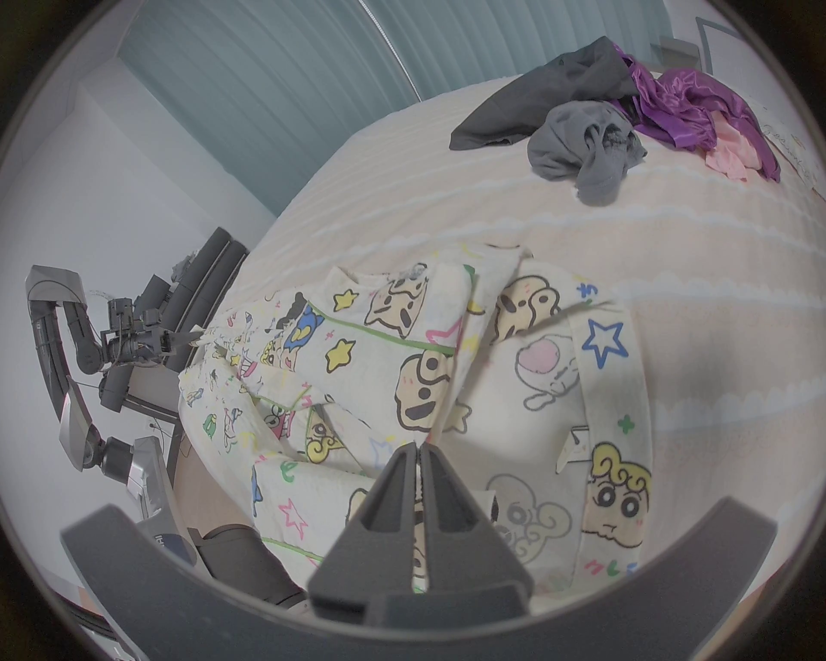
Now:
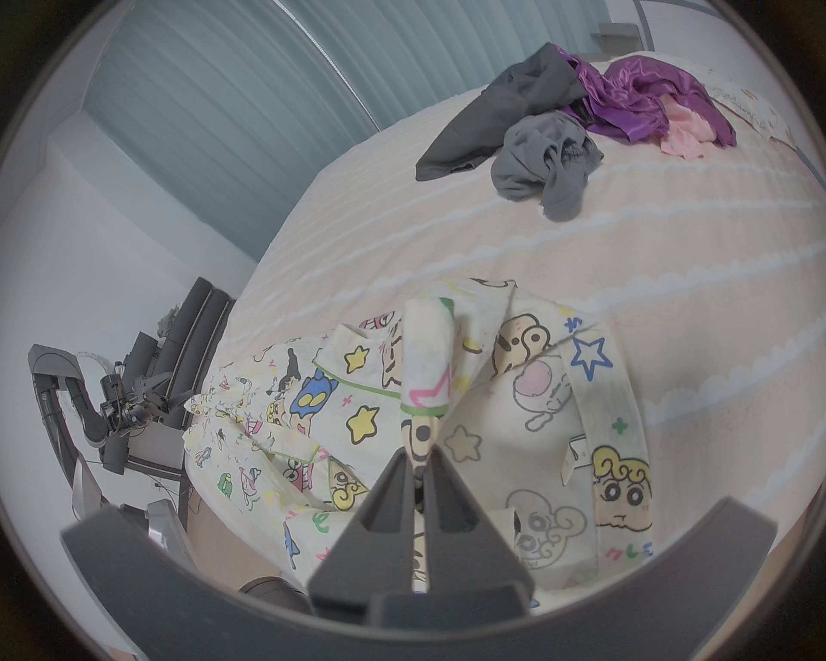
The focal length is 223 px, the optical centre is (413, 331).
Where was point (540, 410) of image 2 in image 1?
[542, 389]
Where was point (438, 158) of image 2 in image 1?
[475, 129]
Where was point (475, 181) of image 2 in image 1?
[510, 156]
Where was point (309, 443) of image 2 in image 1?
[294, 387]
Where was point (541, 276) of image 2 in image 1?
[564, 254]
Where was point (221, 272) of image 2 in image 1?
[241, 223]
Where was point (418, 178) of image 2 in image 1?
[452, 147]
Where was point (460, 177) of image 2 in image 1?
[496, 151]
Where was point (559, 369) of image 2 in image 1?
[569, 351]
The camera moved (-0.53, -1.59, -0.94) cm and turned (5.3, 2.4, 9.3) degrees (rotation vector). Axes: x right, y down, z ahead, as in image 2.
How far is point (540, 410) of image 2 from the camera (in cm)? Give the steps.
Same point in image 1: (542, 389)
Lens distortion: too large to triangulate
Estimated depth ≈ 11.4 cm
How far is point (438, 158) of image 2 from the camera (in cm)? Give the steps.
Same point in image 1: (475, 129)
Lens distortion: too large to triangulate
Estimated depth ≈ 29.1 cm
